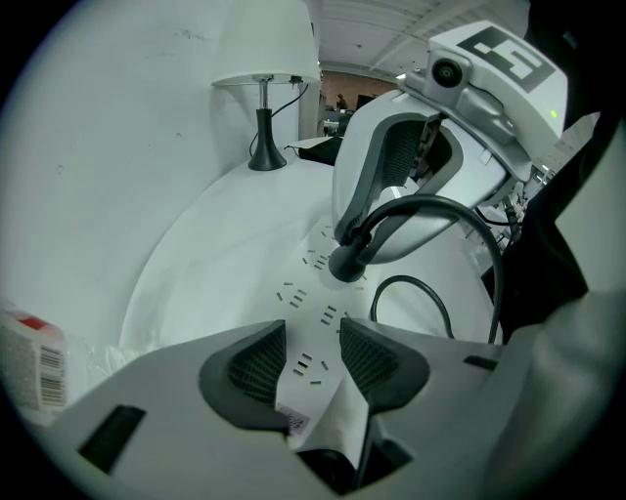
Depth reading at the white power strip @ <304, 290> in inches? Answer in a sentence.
The range from the camera to the white power strip @ <304, 290> is 4.9 inches.

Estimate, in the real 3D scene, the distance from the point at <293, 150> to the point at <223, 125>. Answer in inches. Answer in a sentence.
The actual distance between the point at <293, 150> and the point at <223, 125> is close to 8.7 inches.

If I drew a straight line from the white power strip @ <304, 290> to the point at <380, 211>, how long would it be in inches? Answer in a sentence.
A string stretched from the white power strip @ <304, 290> to the point at <380, 211> would measure 3.4 inches.

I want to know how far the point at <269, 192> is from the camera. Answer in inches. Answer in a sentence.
The distance from the camera to the point at <269, 192> is 10.1 inches.

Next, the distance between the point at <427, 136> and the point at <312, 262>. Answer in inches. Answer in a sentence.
The segment joining the point at <427, 136> and the point at <312, 262> has a length of 6.5 inches.

